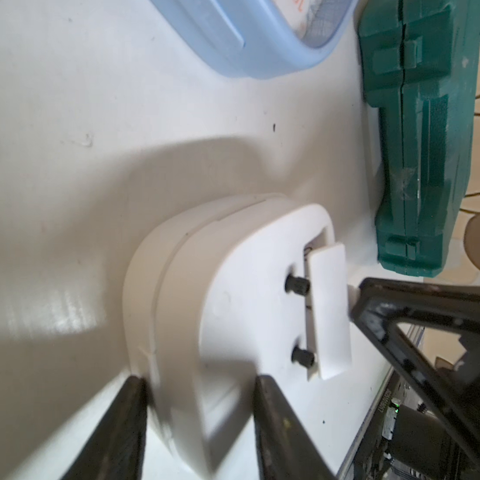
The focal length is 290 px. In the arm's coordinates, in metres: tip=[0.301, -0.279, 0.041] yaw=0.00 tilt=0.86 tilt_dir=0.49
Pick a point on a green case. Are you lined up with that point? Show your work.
Green case: at (420, 24)
Spot straight below the gripper: (200, 391)
Gap right in the picture ≈ 0.181 m
Gap up in the picture ≈ 0.163 m
Picture right, in the arm's axes = (cos(yaw), sin(yaw)) = (cos(0.00), sin(0.00)) = (1.000, 0.000)
Picture up, in the arm's axes = (-sin(yaw), cos(yaw)) = (0.000, 1.000)
Move = gap right * picture right + gap up * picture up = 0.181 * (1.000, 0.000) + 0.163 * (0.000, 1.000) = (0.181, 0.163) m
New position = tip + move = (0.301, -0.279) + (0.181, 0.163) = (0.482, -0.116) m
Length of the move = sqrt(0.181^2 + 0.163^2) = 0.244 m
Lined up (within 0.02 m)? 0.244 >= 0.02, so no
